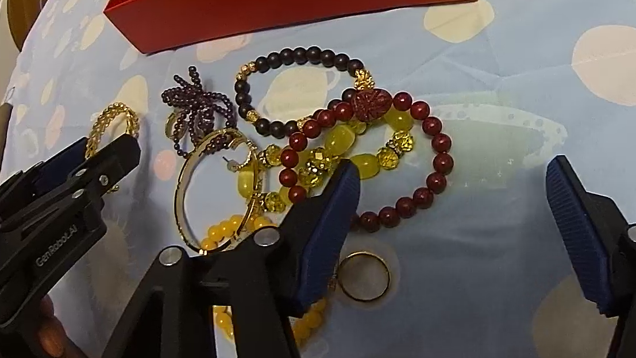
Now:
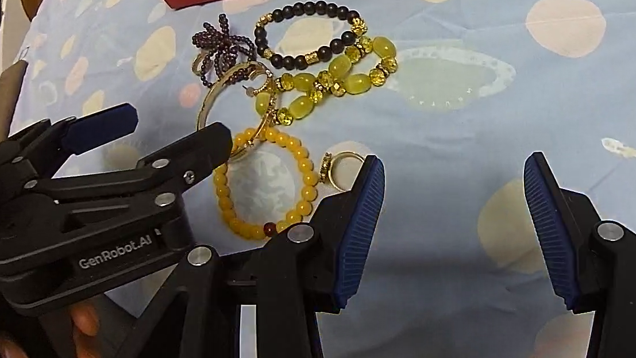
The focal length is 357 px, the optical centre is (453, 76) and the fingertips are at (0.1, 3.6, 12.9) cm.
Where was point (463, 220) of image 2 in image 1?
[513, 325]
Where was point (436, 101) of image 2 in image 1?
[469, 181]
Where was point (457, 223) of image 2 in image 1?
[506, 329]
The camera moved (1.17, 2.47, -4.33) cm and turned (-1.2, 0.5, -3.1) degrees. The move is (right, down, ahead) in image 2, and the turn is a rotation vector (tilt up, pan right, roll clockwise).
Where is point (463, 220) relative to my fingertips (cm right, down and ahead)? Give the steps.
Match in image 1: (513, 325)
Lens distortion: too large to triangulate
Estimated depth ≈ 14.9 cm
Right of the camera ≈ 0.4 cm
Down from the camera ≈ 6.4 cm
From the fingertips = (right, down, depth) - fingertips = (0.4, 6.4, 14.9) - (0.1, 3.6, 12.9) = (0.3, 2.8, 2.0) cm
Would the fingertips close on that exact spot? no
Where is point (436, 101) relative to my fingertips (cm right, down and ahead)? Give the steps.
Match in image 1: (469, 181)
Lens distortion: small
Corrected for the turn = (469, 181) rotated by (1.2, -0.5, 3.1) degrees = (460, 174)
Shift in y = 174 - 101 = 73 px
Pixels from centre = 174 - 76 = 98 px
Depth = (focal length * move down - pixels from centre * move ahead) / shift = (357 * 2.47 - 98 * (-4.33)) / 73 = (881.79 - (-424.34)) / 73 = 1306.13 / 73 = 17.9 cm
Right of the camera = (x - centre x) * depth / focal length = (436 - 453) * 17.9 / 357 = -0.9 cm
Down from the camera = (y - centre y) * depth / focal length = (101 - 76) * 17.9 / 357 = 1.3 cm
From the fingertips = (right, down, depth) - fingertips = (-0.9, 1.3, 17.9) - (0.1, 3.6, 12.9) = (-1.0, -2.3, 5.0) cm
Would the fingertips close on that exact spot? no
